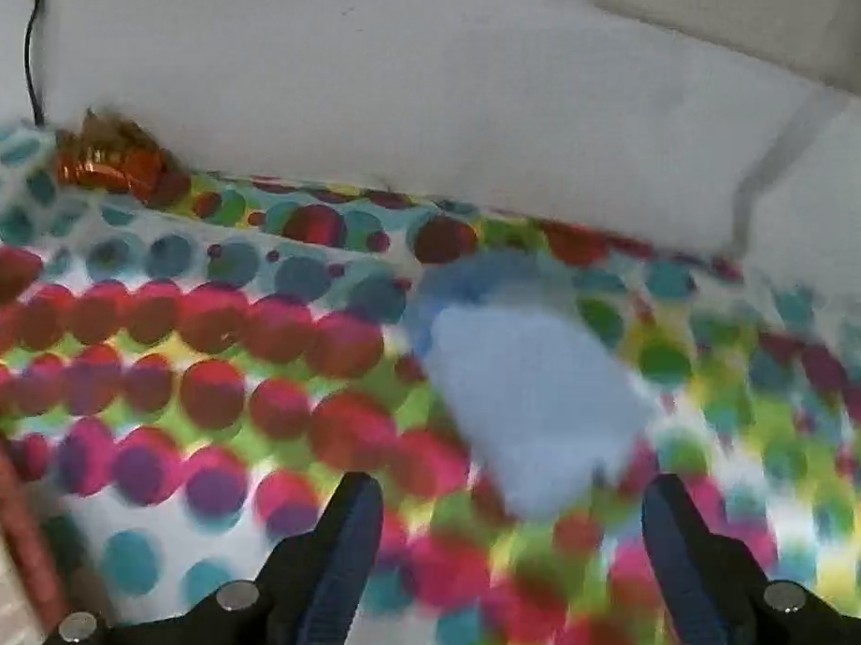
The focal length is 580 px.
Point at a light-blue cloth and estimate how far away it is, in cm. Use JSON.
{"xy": [548, 411], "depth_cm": 17.5}
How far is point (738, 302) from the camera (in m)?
0.26
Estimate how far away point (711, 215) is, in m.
0.24
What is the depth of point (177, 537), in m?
0.17
